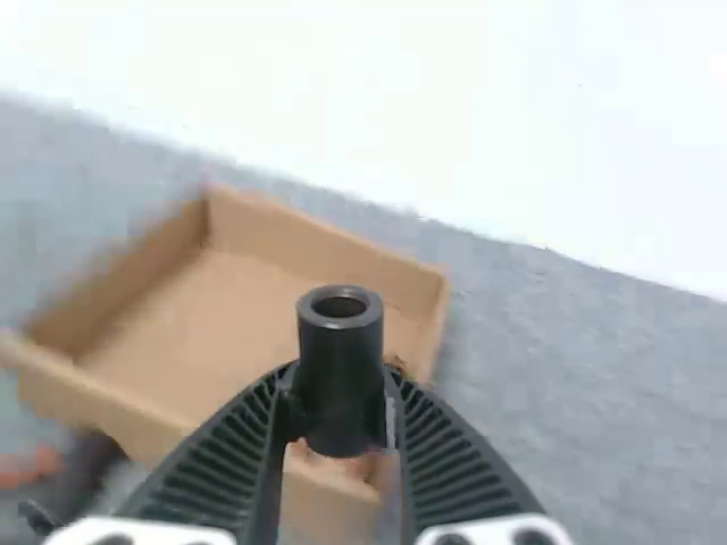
Operator: is the black sleeve at pixel (339, 361) thinner than 0.04 m across
True or false?
Robot: true
Operator: From where this photo was taken, how far away is the box at pixel (329, 246)?
Robot: 0.304 m
Operator: how long the black sleeve at pixel (339, 361) is?
Robot: 0.038 m
